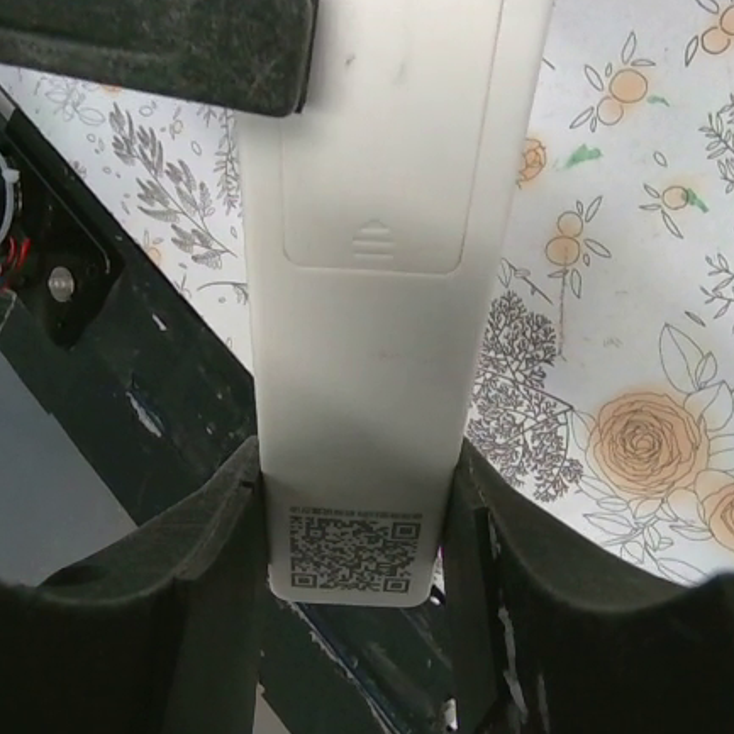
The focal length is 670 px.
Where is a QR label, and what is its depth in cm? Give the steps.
Position in the image: (356, 553)
Edge pixels: (290, 552), (415, 554)
Size in pixels = √((415 - 290)² + (554 - 552)²) = 125 px
True size ≈ 2.5 cm
Depth = focal length × true size / size in pixels = 670 × 2.5 / 125 = 13.4 cm
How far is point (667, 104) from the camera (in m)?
0.228
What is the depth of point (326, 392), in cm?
10.6
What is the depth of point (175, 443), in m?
0.355
